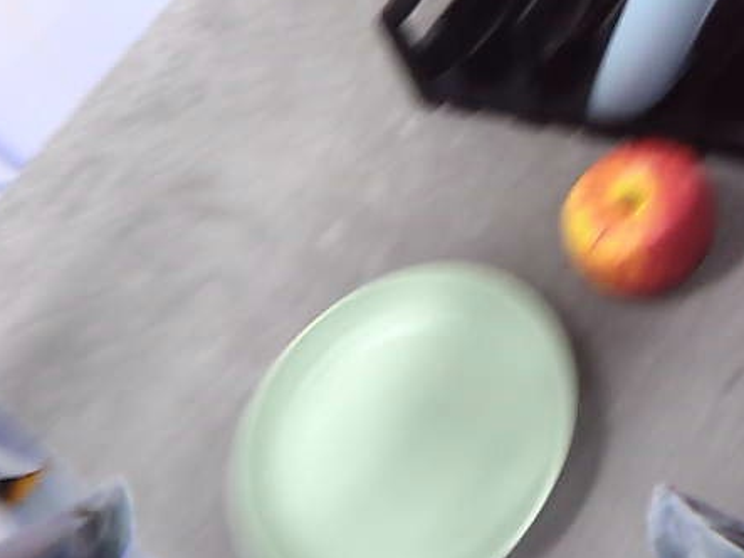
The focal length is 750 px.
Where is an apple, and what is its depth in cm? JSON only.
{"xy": [639, 215], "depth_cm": 36.4}
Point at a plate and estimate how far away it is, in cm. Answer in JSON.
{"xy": [408, 439], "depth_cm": 43.1}
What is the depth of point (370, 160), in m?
0.566
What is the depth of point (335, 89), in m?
0.630
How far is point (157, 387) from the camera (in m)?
0.541
